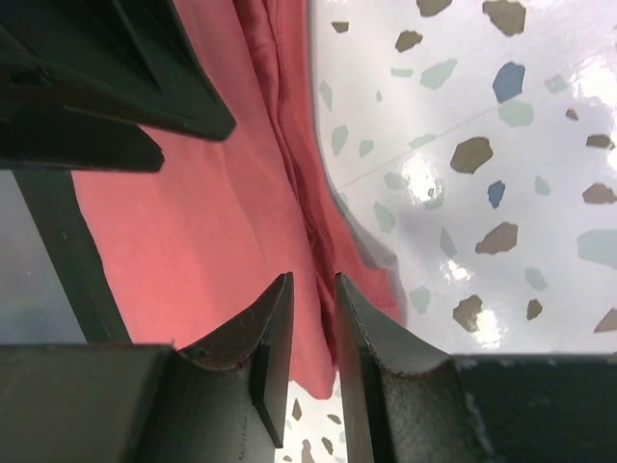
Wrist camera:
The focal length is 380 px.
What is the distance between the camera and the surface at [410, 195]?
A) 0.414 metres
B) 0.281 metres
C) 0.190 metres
C
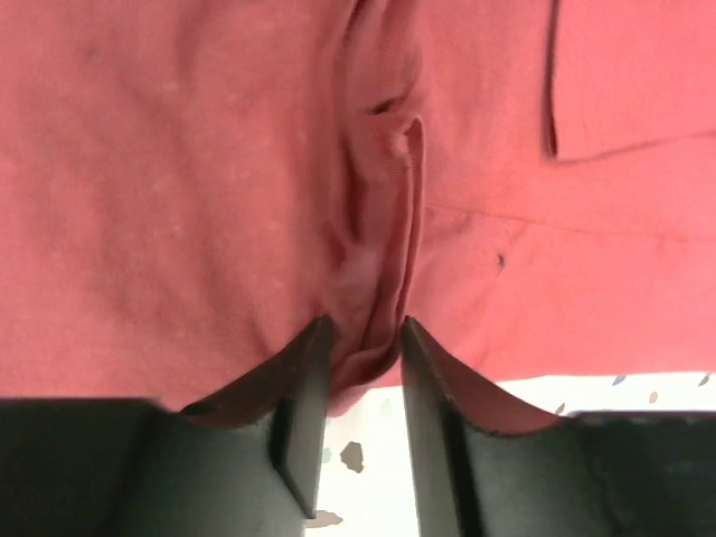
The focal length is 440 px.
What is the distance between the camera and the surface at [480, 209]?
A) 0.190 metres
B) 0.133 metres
A
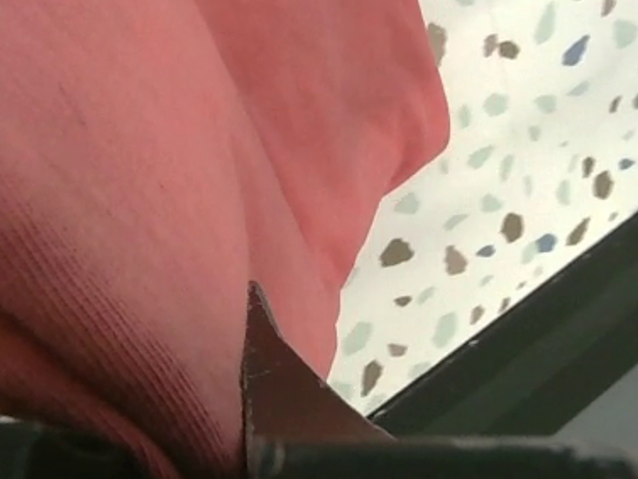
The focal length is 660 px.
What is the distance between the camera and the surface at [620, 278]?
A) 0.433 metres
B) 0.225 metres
A
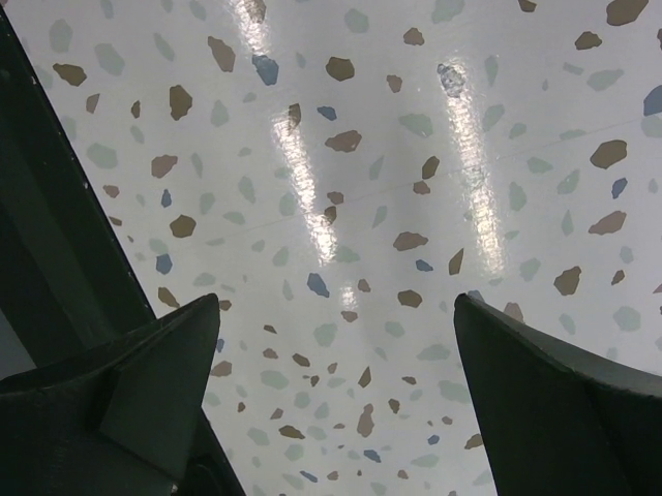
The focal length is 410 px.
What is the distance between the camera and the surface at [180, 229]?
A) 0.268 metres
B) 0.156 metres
A
